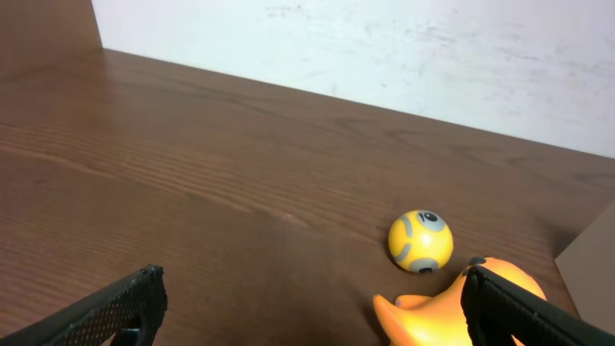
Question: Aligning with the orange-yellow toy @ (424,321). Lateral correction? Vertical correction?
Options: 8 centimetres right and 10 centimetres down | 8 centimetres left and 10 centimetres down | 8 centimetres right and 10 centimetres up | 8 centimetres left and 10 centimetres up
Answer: 8 centimetres right and 10 centimetres down

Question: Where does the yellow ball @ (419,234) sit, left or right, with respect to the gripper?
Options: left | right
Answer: right

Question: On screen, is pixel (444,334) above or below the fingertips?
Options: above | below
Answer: below

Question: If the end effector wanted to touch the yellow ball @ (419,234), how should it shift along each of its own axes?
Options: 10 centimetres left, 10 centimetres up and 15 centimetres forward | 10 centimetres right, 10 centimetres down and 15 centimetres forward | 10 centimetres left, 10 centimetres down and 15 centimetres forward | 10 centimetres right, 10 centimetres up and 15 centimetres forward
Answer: 10 centimetres right, 10 centimetres down and 15 centimetres forward

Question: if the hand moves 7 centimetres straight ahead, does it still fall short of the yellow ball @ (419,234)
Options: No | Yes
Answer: Yes

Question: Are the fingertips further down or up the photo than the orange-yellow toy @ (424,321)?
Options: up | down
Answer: up

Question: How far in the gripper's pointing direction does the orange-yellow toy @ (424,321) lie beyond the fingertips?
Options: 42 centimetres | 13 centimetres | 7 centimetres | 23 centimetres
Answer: 7 centimetres

